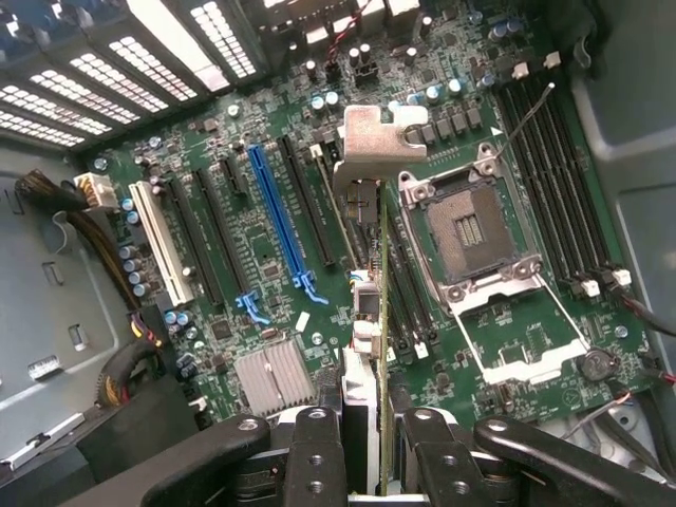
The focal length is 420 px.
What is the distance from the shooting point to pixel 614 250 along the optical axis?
27.3 cm

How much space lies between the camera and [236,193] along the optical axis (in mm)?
276

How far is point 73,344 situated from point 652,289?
0.350 metres

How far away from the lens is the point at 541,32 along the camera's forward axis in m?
0.267

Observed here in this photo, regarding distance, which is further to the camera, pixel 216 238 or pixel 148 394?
pixel 216 238

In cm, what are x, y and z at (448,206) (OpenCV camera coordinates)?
(7.4, -3.5, 27.5)

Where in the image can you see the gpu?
(365, 255)

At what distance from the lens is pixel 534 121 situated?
0.270 meters

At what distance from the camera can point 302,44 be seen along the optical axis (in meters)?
0.268

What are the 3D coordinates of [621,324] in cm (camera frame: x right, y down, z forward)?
(19.2, 4.5, 27.8)

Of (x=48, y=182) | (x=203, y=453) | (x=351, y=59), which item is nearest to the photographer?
(x=203, y=453)

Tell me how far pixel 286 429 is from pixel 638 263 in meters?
0.262

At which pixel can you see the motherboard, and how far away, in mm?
[264,305], 287 mm

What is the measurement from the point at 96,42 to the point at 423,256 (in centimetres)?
19.8

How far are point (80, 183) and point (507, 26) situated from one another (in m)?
0.288

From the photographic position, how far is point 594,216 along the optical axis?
268 millimetres

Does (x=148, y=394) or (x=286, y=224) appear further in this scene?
(x=286, y=224)

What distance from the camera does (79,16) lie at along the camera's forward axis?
17.2 centimetres

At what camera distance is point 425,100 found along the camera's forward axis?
272 millimetres
